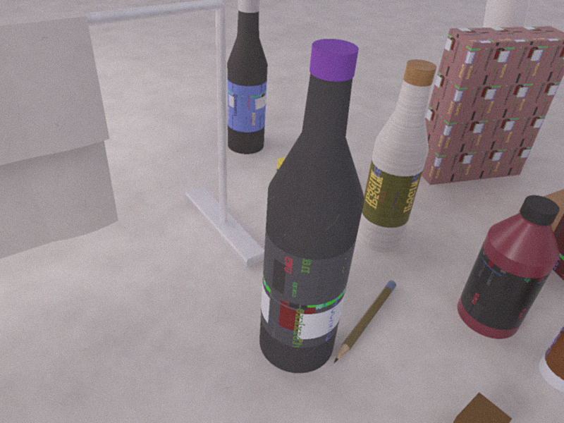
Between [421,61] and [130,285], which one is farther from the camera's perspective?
[130,285]

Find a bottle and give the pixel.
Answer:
(247, 83)

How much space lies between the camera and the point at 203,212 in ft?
2.06

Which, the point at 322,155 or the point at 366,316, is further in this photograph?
the point at 366,316

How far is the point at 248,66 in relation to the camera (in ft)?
2.25

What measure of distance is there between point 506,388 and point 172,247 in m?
0.39

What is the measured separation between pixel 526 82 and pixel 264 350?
20.09 inches

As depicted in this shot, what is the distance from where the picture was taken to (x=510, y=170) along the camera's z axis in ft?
2.50

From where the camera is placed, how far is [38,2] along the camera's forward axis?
1338 mm

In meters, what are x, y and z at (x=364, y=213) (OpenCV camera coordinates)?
(0.102, 0.003, 0.594)

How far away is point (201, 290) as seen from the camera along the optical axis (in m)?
0.54

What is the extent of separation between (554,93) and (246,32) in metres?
0.45

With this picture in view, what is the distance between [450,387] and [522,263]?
0.14 meters

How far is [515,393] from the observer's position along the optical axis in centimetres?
45.9

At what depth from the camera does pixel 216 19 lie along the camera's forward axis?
0.46 meters

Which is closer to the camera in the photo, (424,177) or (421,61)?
(421,61)

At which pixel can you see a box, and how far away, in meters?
(491, 101), 0.667 meters

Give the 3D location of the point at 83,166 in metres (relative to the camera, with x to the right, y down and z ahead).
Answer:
(-0.195, -0.044, 0.472)

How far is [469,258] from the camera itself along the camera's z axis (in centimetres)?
60.9
